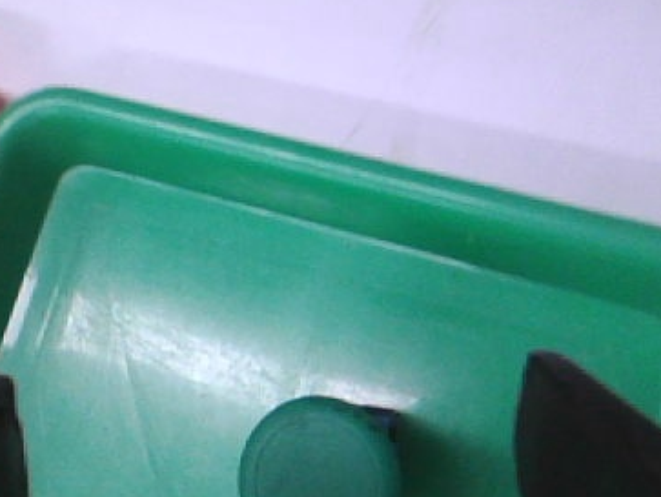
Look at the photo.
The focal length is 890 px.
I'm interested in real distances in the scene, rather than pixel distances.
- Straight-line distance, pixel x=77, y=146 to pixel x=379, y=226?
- Approx. 4.2 inches
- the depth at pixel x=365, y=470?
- Approx. 8.2 inches
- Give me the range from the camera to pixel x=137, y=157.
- Approx. 11.8 inches
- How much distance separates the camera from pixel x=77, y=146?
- Approx. 11.9 inches
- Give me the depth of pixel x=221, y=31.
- Approx. 12.5 inches
